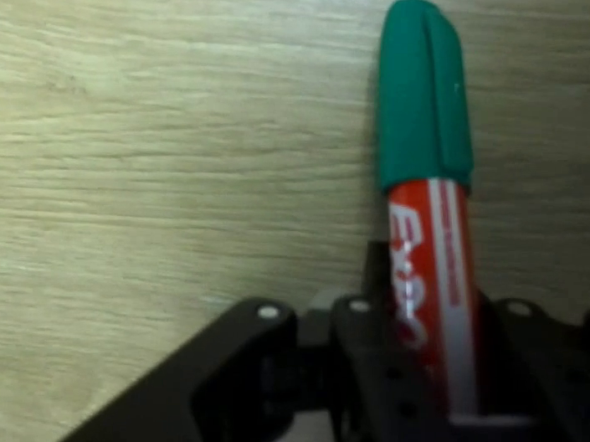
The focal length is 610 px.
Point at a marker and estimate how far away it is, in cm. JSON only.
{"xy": [424, 129], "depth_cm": 15.4}
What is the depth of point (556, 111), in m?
0.188
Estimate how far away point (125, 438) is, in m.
0.091
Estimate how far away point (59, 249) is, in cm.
22.8
